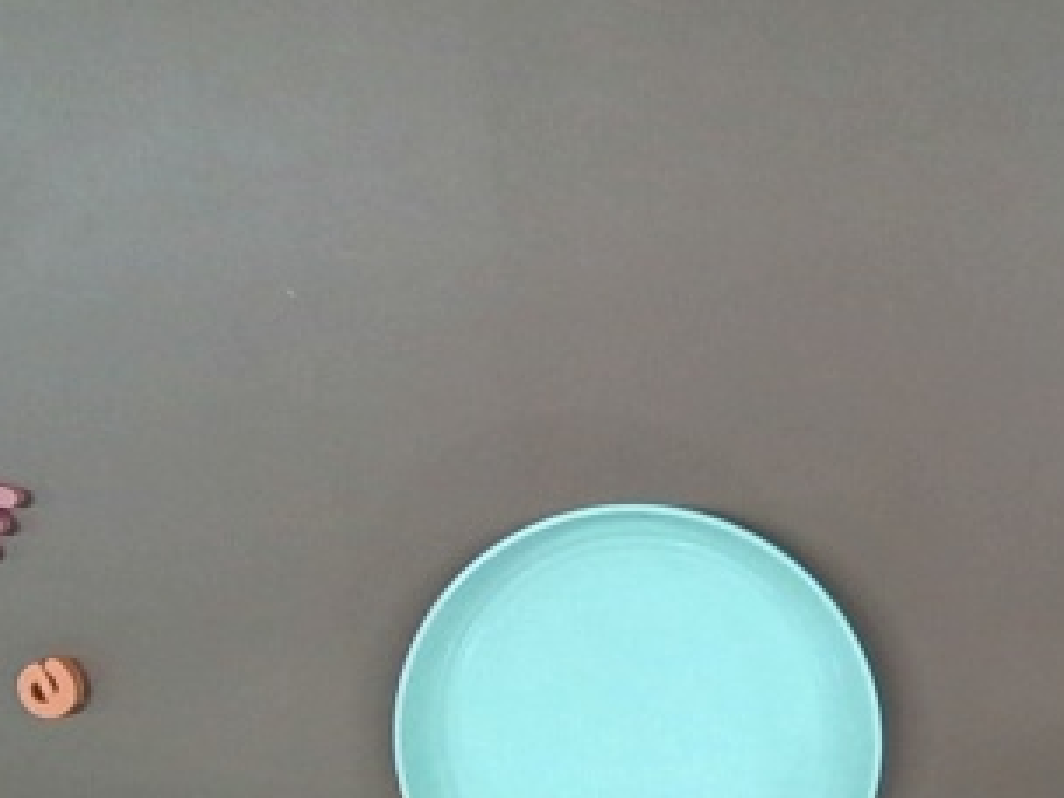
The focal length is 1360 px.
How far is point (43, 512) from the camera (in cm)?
56.6
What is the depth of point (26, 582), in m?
0.572
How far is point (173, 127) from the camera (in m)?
0.535
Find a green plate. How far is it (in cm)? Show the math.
Location: (638, 736)
Edge pixels: (393, 738), (883, 738)
Size in pixels = 883 - 393 = 490 px
Physical size ≈ 19.9 cm
Distance = focal length * physical size / size in pixels = 1360 * 19.9 / 490 = 55.2 cm
